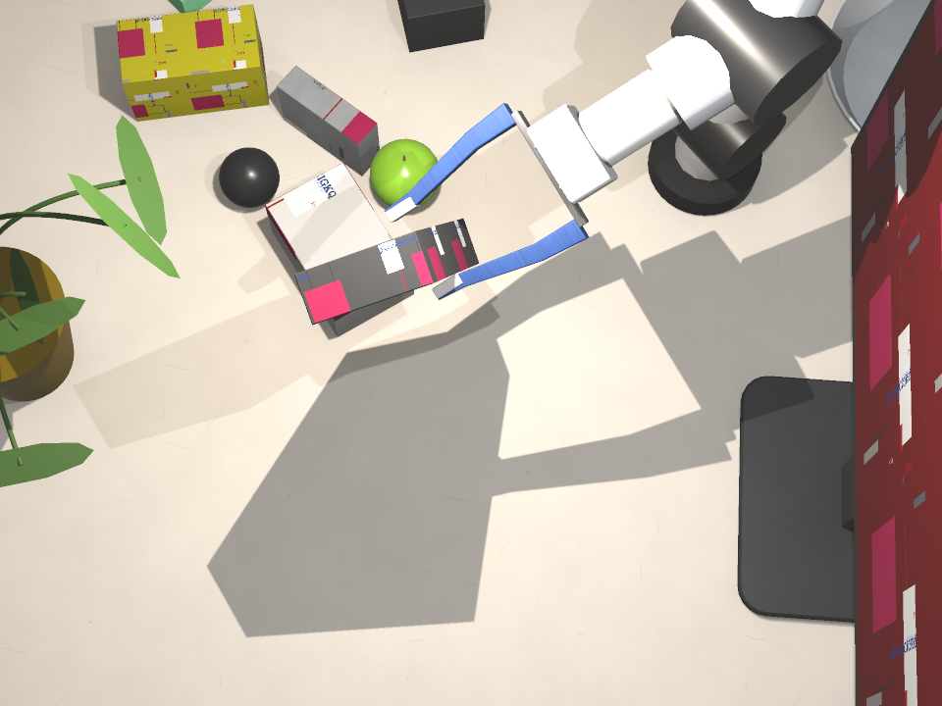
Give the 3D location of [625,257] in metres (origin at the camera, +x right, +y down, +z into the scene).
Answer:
(0.146, -0.091, 1.465)

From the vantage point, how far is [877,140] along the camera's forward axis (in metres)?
1.30

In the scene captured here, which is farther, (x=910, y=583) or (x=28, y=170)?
(x=28, y=170)

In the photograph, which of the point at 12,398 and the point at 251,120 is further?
the point at 251,120

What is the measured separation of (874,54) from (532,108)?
345 millimetres

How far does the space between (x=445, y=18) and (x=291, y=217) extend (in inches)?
10.04

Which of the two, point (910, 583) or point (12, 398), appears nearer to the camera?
point (910, 583)

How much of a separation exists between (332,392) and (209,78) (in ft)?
1.04

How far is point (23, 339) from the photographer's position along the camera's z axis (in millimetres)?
1173

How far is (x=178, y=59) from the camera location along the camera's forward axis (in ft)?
4.72

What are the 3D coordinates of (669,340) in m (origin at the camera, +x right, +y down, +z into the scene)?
(0.185, -0.011, 1.438)

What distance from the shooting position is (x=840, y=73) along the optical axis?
4.977 feet

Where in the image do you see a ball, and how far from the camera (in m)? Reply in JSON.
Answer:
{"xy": [249, 177], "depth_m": 1.428}

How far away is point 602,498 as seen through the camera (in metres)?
1.39

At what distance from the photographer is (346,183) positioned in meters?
1.42

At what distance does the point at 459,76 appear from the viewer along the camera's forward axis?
152.5 cm

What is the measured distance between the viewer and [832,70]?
4.889 feet

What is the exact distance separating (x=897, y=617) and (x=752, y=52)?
1.401 ft
